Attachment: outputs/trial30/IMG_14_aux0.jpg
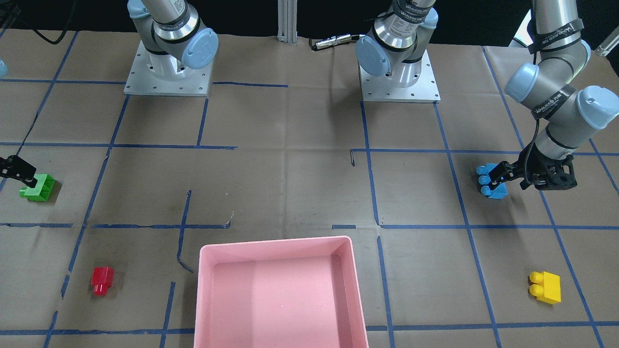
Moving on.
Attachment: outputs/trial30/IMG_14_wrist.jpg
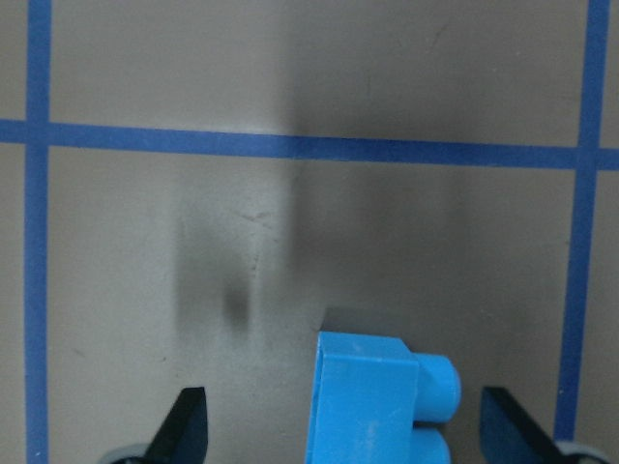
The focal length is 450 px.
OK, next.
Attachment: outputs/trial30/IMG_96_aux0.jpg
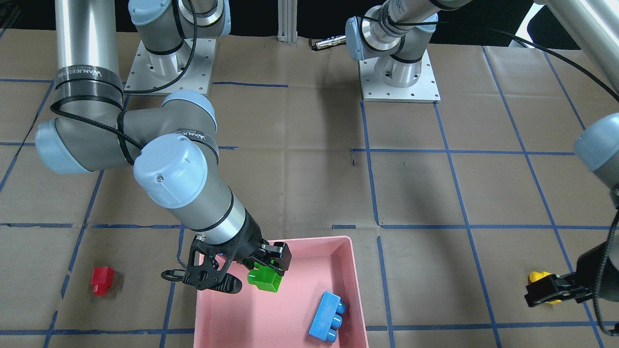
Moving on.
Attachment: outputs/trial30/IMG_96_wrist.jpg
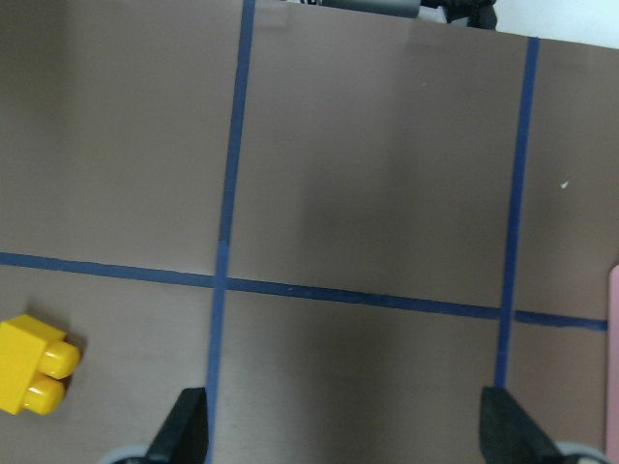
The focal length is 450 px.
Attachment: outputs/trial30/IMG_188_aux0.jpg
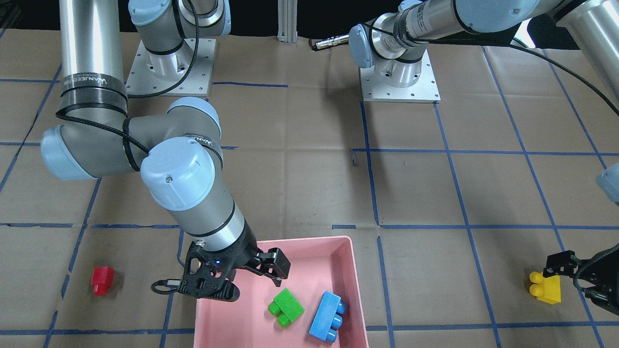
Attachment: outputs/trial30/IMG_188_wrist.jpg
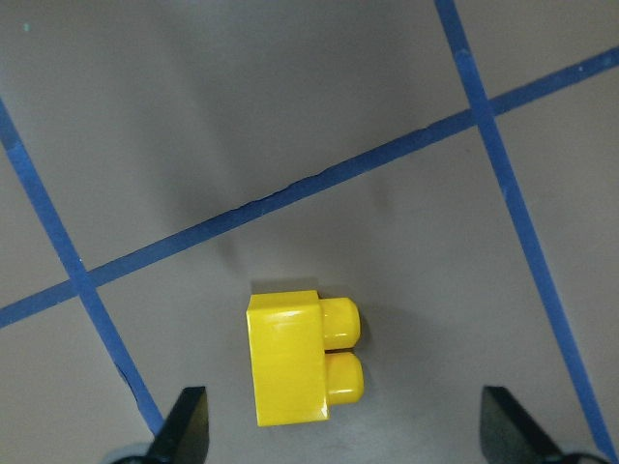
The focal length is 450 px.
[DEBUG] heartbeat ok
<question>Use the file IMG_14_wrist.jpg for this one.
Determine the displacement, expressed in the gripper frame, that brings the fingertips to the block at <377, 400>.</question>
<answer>right: 13 millimeters, down: 8 millimeters and forward: 12 millimeters</answer>
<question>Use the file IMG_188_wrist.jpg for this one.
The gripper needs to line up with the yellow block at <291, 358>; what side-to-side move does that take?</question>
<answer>left: 23 millimeters</answer>
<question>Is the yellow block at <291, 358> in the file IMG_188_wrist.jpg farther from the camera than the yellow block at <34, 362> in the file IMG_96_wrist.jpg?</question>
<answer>no</answer>
